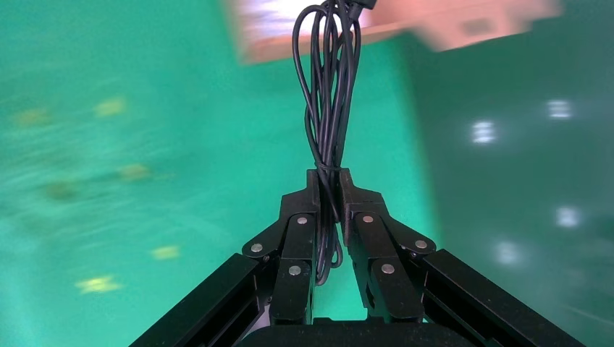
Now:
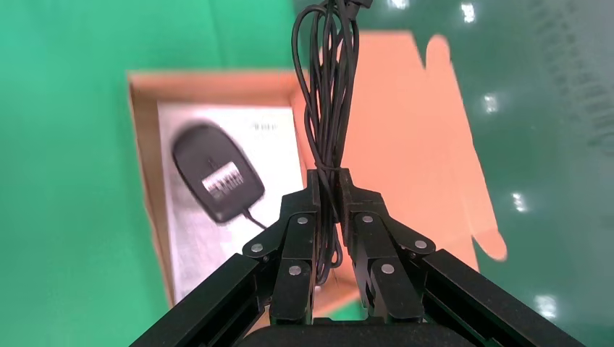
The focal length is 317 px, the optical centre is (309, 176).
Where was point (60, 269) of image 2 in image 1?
out of view
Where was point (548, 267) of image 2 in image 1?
out of view
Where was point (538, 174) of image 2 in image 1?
out of view
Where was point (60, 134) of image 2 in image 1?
out of view
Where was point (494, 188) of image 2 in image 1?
out of view
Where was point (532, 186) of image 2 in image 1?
out of view
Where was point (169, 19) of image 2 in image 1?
out of view
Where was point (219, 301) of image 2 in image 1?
on the gripper
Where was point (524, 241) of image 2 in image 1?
out of view
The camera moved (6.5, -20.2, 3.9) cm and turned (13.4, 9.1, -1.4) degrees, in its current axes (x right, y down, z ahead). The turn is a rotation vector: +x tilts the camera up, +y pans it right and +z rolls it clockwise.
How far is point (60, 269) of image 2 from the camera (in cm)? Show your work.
Match in image 1: out of view, so can't triangulate
Depth ≈ 24.5 cm
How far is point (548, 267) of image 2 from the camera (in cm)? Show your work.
Match in image 1: out of view, so can't triangulate
Depth ≈ 51.5 cm
